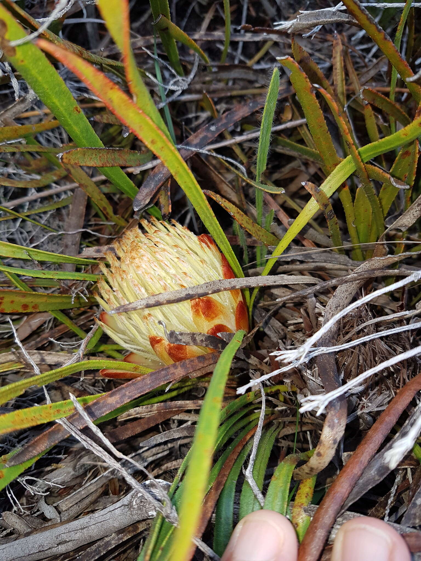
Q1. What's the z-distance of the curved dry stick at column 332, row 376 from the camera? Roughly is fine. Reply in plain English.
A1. About 124 mm from the camera.

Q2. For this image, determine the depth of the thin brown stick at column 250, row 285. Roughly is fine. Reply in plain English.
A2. Approximately 134 mm.

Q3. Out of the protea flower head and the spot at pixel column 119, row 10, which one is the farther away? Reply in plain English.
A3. Probably the protea flower head.

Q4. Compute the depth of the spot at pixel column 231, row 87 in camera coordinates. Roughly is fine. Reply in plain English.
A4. Depth: 195 mm.

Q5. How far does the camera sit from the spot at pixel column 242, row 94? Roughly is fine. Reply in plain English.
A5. About 195 mm.

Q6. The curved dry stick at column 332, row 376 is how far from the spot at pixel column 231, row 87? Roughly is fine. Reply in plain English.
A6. The distance is about 127 mm.

